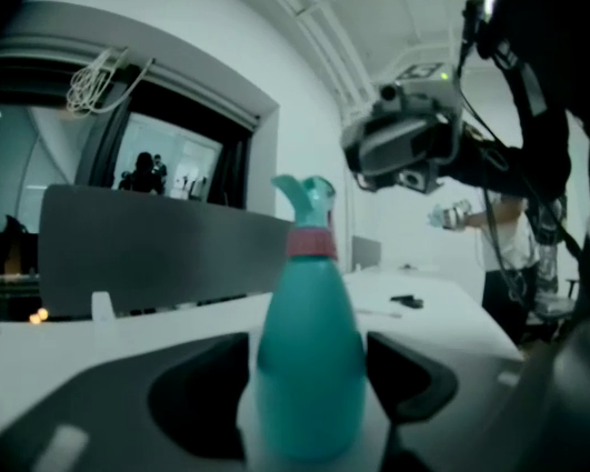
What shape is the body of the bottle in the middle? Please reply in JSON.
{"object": "bottle body", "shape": "rounded, tapering towards the neck"}
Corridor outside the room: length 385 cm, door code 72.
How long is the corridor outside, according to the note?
385 cm
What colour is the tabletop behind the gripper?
White
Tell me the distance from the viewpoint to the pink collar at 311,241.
0.088 meters.
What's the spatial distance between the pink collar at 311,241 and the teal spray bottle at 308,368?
0.062 meters.
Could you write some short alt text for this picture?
A bottle stands between dark gripper fingers in front of a white table, with a robot arm and a person in the background.
